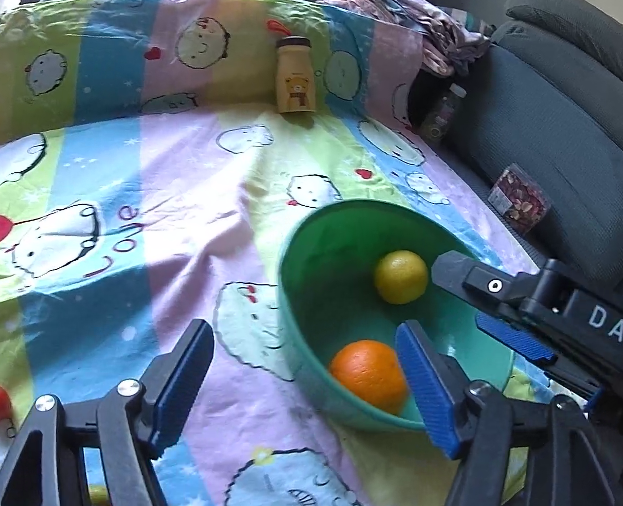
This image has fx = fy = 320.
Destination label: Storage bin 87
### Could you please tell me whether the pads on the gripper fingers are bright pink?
No, they are blue.

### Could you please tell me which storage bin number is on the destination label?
The destination label says storage bin 87.

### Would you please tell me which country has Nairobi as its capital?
Nairobi is the capital of Kenya.

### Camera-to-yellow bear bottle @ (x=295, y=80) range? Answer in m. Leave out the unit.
0.463

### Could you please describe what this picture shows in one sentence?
Black gripper fingers with blue pads reach over a colourful cartoon-patterned cloth, where a green bowl holds an orange fruit and a yellow one, with a yellow bottle and a dark grey sofa behind.

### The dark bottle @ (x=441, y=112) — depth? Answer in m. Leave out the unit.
0.637

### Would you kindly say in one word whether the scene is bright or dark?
Bright

